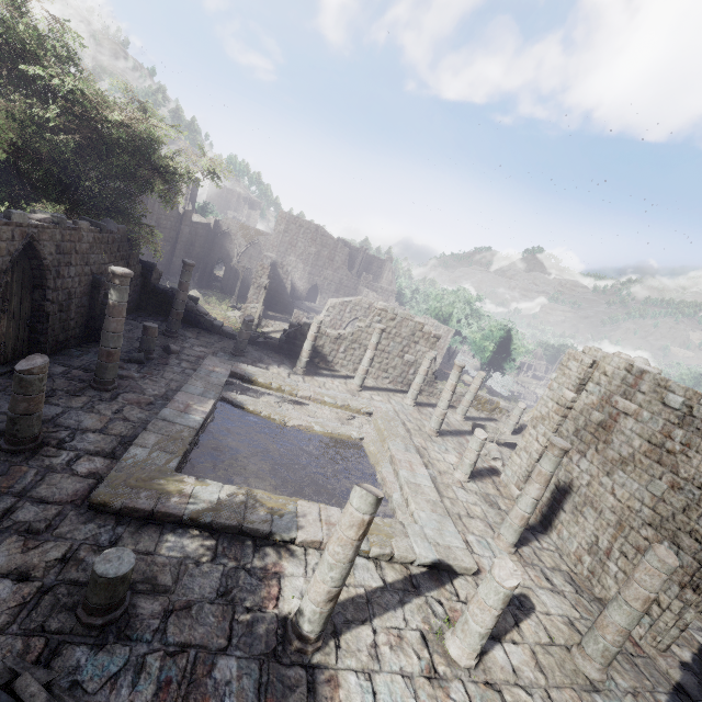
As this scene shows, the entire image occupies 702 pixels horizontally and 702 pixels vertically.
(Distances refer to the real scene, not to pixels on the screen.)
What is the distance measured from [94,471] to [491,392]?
143 ft

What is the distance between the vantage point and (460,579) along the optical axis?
9.29m

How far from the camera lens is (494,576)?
6.84 meters

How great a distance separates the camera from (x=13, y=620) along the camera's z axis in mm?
5273

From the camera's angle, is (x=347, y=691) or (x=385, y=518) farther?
(x=385, y=518)

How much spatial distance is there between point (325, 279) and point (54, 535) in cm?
4782

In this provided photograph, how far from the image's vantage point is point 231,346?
2003cm

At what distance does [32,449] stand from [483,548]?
12.5 metres

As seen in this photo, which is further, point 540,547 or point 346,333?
point 346,333

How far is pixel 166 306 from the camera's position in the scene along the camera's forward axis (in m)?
20.0

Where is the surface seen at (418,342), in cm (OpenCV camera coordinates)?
(441, -54, 2295)

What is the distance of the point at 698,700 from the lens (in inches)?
327

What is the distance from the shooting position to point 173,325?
17.8 m

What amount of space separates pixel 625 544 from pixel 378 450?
27.9ft

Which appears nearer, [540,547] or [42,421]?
[42,421]

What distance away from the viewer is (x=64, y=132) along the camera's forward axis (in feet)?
42.4

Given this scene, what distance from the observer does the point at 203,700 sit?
16.8 feet

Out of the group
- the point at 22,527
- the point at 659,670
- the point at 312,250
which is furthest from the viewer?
the point at 312,250

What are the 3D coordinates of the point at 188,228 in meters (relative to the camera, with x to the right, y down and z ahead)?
(-19.85, -14.91, 42.78)

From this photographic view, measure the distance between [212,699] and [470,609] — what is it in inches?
192

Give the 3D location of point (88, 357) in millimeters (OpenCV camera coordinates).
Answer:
(-9899, 227, 13227)

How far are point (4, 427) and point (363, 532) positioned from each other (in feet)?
30.4

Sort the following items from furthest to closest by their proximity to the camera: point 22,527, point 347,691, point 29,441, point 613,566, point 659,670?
point 613,566, point 659,670, point 29,441, point 22,527, point 347,691
